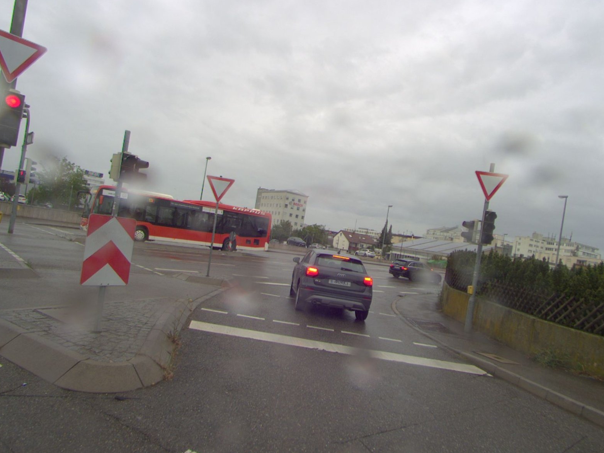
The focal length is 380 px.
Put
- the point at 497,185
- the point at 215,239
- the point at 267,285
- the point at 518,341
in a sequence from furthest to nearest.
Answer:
the point at 215,239 → the point at 267,285 → the point at 497,185 → the point at 518,341

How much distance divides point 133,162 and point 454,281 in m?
10.0

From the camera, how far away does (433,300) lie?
675 inches

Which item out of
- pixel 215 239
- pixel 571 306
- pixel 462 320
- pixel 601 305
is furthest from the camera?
pixel 215 239

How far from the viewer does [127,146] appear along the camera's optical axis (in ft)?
27.7

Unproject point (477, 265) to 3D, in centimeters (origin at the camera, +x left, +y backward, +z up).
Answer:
(-528, -1128, -113)

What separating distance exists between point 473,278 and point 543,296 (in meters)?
3.00

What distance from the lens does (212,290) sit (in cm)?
979

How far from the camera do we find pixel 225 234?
87.0 feet

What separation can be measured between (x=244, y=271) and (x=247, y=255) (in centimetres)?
1112

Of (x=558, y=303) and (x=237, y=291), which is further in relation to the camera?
(x=237, y=291)

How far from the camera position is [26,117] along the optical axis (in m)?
6.53

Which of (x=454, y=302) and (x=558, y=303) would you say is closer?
(x=558, y=303)

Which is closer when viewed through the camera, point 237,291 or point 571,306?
point 571,306

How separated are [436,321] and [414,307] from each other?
9.00ft

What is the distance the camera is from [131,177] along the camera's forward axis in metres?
8.29

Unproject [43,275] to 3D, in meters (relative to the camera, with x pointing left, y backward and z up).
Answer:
(5.60, -8.44, -1.03)

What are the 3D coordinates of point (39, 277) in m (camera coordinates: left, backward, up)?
(5.40, -8.02, -1.02)

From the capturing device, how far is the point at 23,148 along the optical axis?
255 inches

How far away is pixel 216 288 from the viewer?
10604 mm

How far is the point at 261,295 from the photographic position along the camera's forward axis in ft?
34.1

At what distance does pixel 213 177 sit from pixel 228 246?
548 inches

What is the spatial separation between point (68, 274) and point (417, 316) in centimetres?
940
